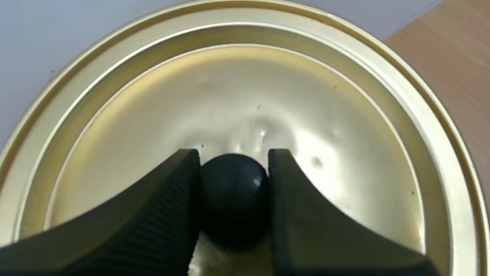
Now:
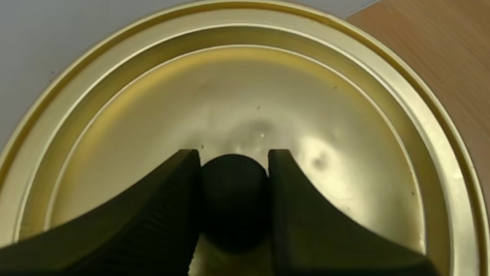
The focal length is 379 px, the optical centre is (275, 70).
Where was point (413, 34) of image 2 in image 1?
[452, 51]
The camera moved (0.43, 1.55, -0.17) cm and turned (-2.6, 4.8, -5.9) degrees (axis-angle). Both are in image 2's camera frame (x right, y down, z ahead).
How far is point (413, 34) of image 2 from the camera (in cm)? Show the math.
Same point in image 1: (452, 51)
Lens distortion: small
With the camera's turn undone = (452, 51) rotated by (2.6, -4.8, 5.9) degrees = (417, 51)
Shift in y = 51 − 34 = 17 px
Pixels from centre = 51 − 70 = -19 px
Depth = (focal length × move down − pixels from centre × move ahead) / shift = (379 × 1.55 − (-19) × (-0.17)) / 17 = (587.45 − 3.23) / 17 = 584.22 / 17 = 34.4 cm
